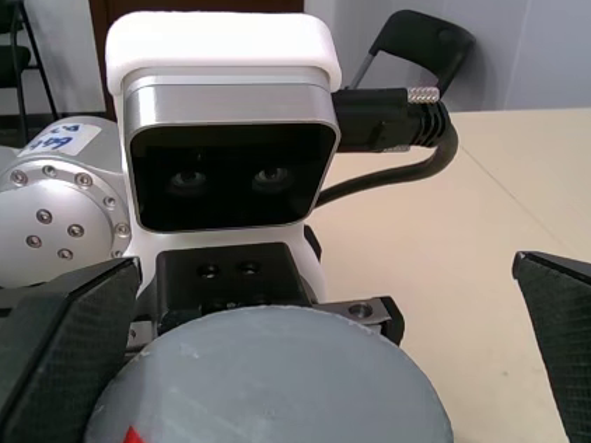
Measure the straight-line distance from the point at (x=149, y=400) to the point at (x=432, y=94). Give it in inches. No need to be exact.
4
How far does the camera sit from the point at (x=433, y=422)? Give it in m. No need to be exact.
0.07
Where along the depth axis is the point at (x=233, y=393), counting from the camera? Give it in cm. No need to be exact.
7
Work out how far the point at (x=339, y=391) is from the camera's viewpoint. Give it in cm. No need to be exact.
7
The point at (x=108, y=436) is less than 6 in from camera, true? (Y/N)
Y
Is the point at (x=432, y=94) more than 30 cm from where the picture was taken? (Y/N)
N
